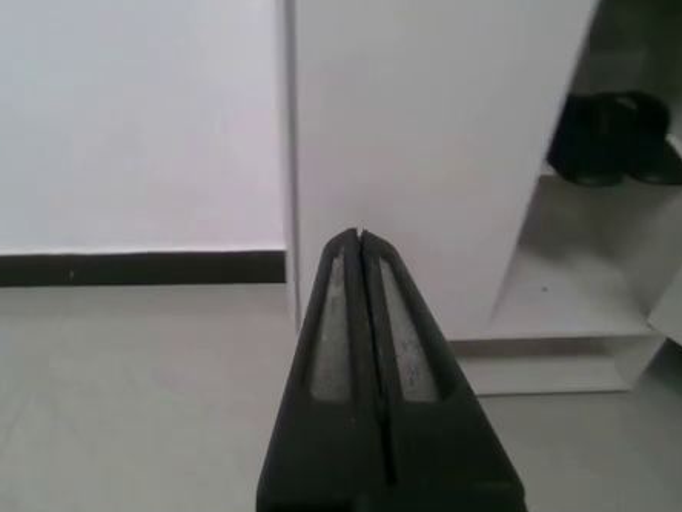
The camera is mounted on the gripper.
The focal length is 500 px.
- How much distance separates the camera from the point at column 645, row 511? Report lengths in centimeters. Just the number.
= 59.8
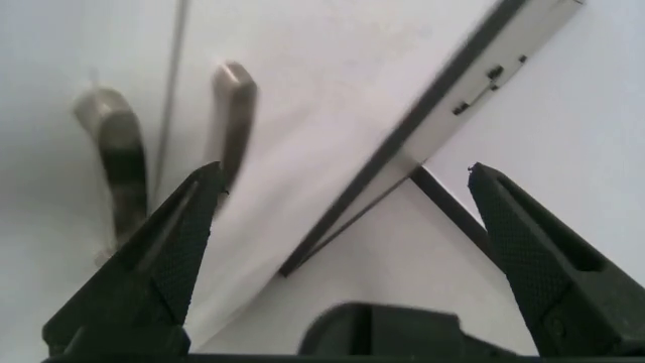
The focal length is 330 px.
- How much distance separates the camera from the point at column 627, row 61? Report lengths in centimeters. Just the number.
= 69.7
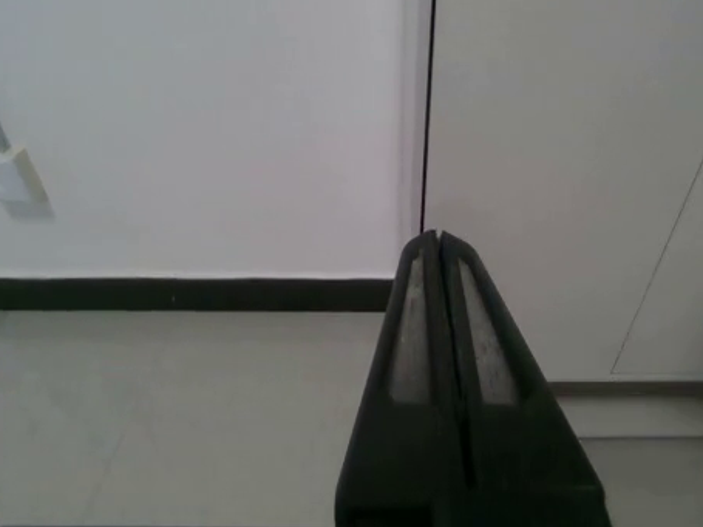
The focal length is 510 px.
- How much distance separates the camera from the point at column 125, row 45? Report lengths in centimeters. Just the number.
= 59.1
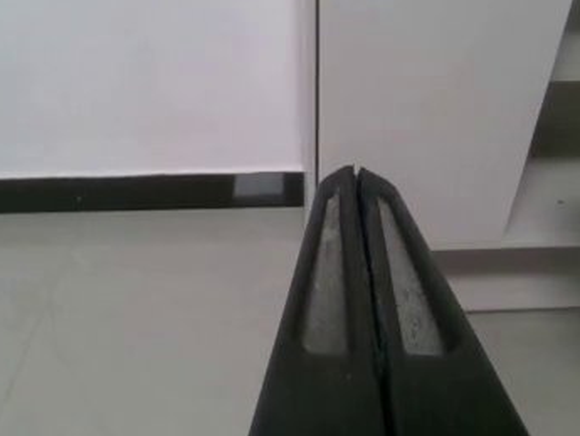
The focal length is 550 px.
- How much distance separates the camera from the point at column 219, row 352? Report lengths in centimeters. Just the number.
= 69.6
